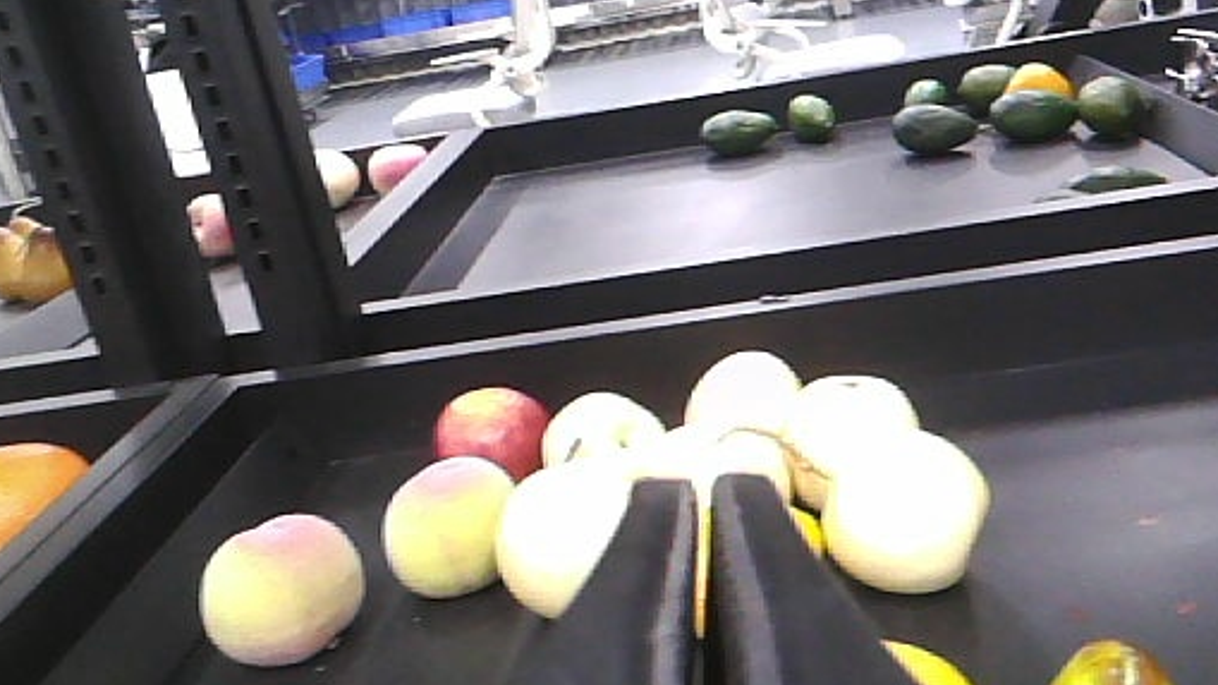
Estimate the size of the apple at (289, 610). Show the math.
Actual size ~ 7.8 cm
Edge pixels: (252, 527), (311, 658)
Size in the image = sqrt((311 - 252)**2 + (658 - 527)**2) = 144 px
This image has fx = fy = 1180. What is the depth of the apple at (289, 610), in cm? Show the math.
Depth = focal length * actual size / size in the image = 1180 * 7.8 / 144 = 63.9 cm
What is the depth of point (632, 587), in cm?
9.2
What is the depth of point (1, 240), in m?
1.461
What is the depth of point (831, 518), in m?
0.601
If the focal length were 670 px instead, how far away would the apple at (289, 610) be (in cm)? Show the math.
Depth = focal length * actual size / size in the image = 670 * 7.8 / 144 = 36.3 cm
